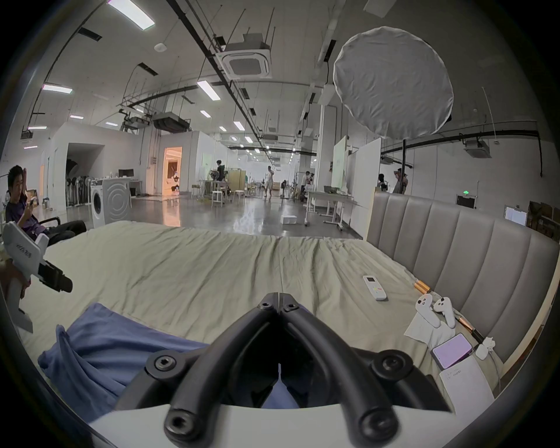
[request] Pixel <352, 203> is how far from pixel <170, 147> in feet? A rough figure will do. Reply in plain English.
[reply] distance from pixel <170, 147> to pixel <352, 203> is roughly 25 ft
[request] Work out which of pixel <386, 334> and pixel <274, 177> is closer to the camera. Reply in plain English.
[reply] Between pixel <386, 334> and pixel <274, 177>, the one closer to the camera is pixel <386, 334>.
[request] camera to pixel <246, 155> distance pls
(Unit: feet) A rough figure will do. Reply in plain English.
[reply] Pixel <246, 155> lies at roughly 23 ft from the camera.
